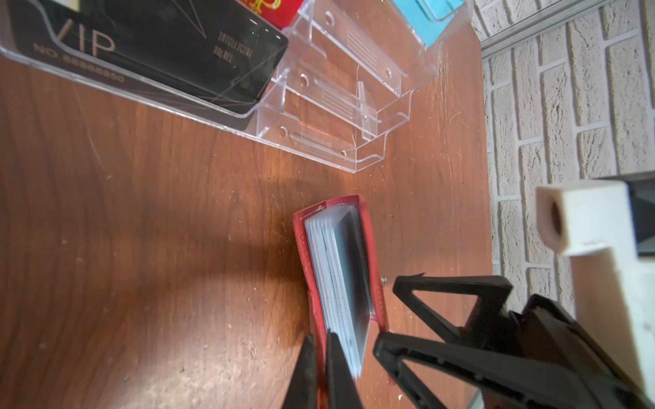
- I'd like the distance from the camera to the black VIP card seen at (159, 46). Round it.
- 0.09 m.
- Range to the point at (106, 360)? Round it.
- 0.10 m.
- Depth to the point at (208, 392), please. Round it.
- 0.12 m.
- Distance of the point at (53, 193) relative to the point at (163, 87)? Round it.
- 0.06 m.
